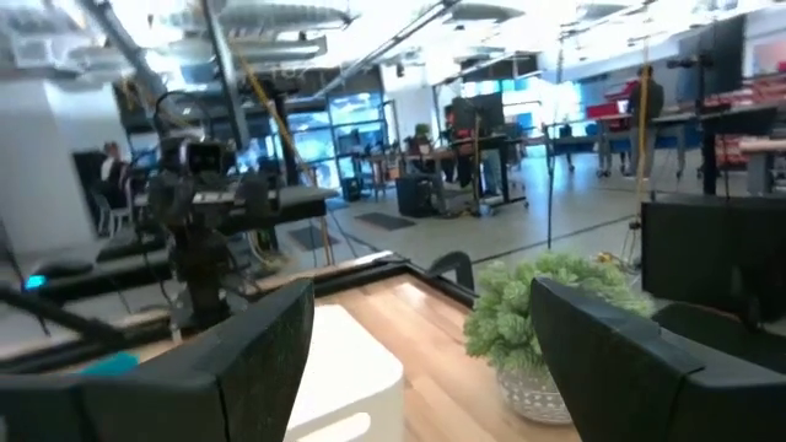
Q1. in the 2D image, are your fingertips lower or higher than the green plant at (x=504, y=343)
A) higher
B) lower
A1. A

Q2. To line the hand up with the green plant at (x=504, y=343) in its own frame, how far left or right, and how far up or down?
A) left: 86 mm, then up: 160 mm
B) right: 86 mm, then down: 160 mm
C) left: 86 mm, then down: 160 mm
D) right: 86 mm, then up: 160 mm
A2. B

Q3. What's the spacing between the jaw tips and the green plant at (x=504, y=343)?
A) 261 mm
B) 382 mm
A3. A

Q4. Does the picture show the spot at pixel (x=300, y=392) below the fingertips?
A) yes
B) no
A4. A

